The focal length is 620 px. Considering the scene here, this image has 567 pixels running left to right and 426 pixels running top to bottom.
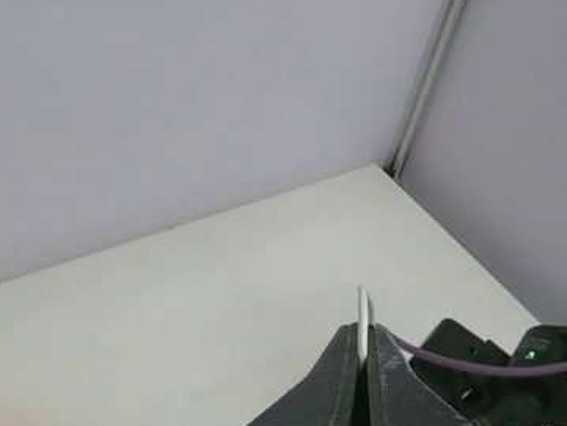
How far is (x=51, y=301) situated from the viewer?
0.796 m

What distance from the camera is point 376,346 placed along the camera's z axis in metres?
0.125

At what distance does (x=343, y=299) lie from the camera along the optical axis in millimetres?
871

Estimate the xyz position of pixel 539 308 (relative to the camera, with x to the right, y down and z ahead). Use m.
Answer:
(0.420, 0.156, 0.957)

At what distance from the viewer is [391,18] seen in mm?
896

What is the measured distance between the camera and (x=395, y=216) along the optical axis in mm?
1026

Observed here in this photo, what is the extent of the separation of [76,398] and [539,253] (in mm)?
690

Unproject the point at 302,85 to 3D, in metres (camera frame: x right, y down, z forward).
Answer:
(0.029, -0.176, 0.884)

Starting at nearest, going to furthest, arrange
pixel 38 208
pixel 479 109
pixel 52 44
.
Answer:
pixel 52 44 → pixel 38 208 → pixel 479 109

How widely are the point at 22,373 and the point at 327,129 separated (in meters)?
0.542

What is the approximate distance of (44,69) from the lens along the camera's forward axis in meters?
0.663

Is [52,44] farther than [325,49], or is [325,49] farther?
[325,49]

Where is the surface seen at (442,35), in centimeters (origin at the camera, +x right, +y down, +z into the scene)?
(24.9, -27.7, 96.3)

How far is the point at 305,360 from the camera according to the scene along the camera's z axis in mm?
786

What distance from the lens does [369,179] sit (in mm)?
1083

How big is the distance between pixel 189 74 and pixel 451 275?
48.7cm

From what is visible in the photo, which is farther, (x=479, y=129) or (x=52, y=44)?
(x=479, y=129)

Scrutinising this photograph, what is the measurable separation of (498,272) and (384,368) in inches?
38.22

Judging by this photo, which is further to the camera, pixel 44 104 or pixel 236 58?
pixel 236 58

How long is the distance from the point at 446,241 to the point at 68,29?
0.634 metres

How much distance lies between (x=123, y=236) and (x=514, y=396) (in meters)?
0.590

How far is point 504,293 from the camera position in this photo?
93.4cm

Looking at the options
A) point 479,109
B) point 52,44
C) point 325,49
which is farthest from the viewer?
point 479,109
